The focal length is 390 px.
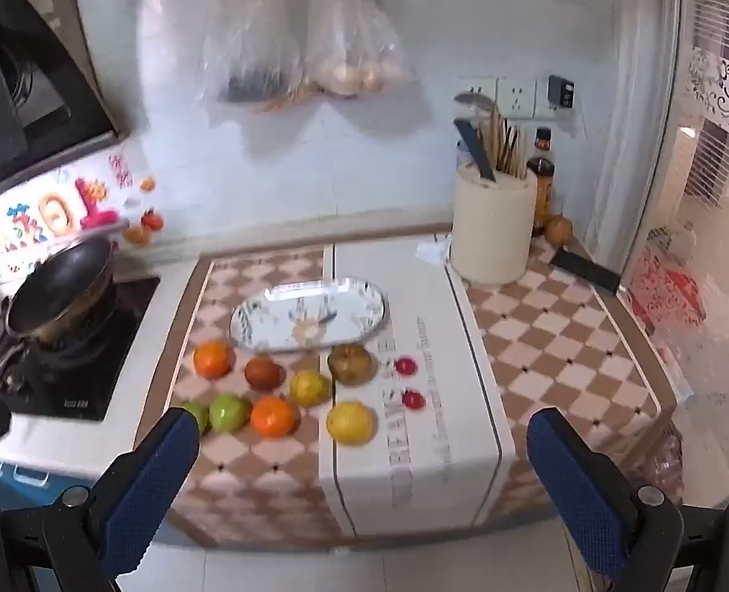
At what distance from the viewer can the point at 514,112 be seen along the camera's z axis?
0.716 m

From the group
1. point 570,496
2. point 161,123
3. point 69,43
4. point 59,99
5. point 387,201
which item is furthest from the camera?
point 387,201

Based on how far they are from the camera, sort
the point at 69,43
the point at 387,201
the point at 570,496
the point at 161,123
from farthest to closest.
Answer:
the point at 387,201
the point at 161,123
the point at 69,43
the point at 570,496

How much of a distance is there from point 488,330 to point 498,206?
209 mm

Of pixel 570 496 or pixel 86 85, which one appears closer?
pixel 570 496

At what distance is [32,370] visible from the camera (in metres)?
0.648

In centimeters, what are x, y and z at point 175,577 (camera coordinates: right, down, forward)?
(-62.9, 93.9, 95.5)

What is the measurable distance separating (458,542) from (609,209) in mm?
1028

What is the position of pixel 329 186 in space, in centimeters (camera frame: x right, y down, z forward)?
(-7.6, -23.3, 82.1)

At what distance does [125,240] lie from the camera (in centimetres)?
85.5

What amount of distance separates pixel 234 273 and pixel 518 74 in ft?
2.405

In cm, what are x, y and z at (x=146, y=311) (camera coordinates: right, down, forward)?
(-47.4, 3.2, 76.5)

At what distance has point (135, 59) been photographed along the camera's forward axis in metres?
0.571

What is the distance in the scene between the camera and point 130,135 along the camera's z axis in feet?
2.233

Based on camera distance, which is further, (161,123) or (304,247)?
(304,247)

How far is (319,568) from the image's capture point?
3.279 ft

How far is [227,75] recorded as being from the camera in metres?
0.527

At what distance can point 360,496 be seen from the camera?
519mm

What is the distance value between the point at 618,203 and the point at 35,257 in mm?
1508

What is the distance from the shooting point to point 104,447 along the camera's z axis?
0.523m

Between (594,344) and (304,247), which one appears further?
(304,247)

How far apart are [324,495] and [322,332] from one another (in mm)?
273

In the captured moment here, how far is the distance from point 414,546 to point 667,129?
1.277 metres
